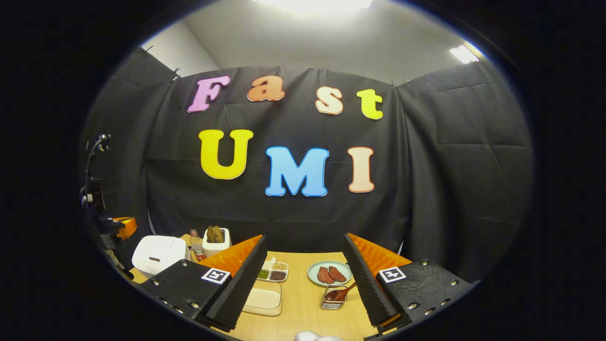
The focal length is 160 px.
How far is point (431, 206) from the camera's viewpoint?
639 millimetres

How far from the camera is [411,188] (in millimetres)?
813

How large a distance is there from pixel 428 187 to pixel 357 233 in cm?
54.8

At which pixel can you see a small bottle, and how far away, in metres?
(194, 241), 0.454 metres

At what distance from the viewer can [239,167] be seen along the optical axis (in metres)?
0.767

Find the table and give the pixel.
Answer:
(303, 304)

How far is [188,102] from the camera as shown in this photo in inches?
28.16

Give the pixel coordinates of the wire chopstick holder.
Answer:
(330, 305)

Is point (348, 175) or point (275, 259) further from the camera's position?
point (348, 175)

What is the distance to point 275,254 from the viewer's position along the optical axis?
68.5 centimetres

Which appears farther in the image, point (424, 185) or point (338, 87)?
point (338, 87)

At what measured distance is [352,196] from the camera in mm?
853

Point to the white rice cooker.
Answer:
(158, 252)

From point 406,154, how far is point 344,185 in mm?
533

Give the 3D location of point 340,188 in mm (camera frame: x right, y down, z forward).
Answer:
(212, 118, 850)

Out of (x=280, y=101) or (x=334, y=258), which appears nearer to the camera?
(x=334, y=258)

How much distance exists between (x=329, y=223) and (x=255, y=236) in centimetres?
43.3

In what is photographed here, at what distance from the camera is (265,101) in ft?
2.670

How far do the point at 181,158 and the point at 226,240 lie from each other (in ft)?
1.984

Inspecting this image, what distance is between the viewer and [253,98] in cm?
80.2

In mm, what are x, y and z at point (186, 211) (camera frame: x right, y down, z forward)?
(-707, 279, 701)
